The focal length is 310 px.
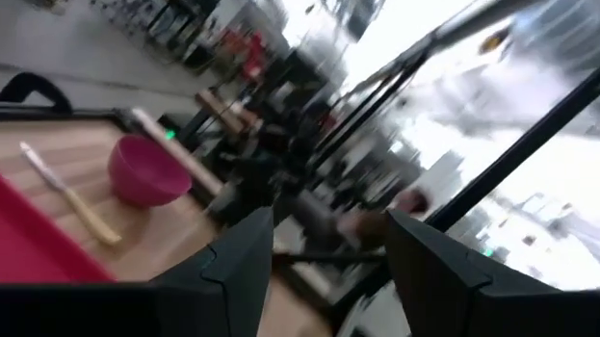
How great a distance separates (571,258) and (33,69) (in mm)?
4887

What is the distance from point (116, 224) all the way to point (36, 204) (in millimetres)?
108

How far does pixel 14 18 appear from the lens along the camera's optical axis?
271.4 centimetres

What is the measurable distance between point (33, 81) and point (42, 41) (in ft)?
9.765

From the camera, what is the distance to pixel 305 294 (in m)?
0.793

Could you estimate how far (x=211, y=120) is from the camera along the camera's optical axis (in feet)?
6.074

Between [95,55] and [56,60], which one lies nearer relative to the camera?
[56,60]

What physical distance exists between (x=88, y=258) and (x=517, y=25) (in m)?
3.134

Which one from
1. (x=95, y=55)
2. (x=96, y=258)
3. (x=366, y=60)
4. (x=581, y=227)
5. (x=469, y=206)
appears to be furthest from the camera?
(x=366, y=60)

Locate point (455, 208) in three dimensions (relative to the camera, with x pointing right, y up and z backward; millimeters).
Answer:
(353, -91, -701)

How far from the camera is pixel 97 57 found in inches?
133.36

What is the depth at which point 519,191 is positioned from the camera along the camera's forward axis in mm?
3108

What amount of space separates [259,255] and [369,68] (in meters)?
4.493

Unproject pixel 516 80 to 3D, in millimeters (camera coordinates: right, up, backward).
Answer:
(1986, 807, -2805)

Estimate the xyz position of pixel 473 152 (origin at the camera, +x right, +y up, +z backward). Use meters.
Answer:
(1.952, 0.178, -3.464)

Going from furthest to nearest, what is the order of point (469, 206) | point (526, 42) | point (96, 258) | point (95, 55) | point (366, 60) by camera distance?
1. point (366, 60)
2. point (95, 55)
3. point (526, 42)
4. point (469, 206)
5. point (96, 258)

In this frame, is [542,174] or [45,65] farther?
[542,174]

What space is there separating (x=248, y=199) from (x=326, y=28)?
425.3cm

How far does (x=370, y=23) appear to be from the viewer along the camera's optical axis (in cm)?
416.1

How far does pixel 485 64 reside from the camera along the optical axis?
299.4 cm

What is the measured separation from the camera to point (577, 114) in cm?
63.4

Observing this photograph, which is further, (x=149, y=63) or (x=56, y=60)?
(x=149, y=63)

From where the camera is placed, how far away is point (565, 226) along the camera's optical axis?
2.911 meters
